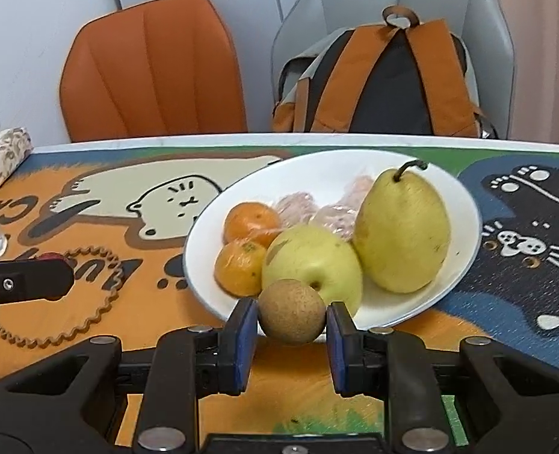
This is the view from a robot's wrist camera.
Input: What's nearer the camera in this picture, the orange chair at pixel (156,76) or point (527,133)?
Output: the orange chair at pixel (156,76)
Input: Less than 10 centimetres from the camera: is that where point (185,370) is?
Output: yes
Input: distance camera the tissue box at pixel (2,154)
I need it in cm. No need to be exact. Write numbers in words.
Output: sixty-two centimetres
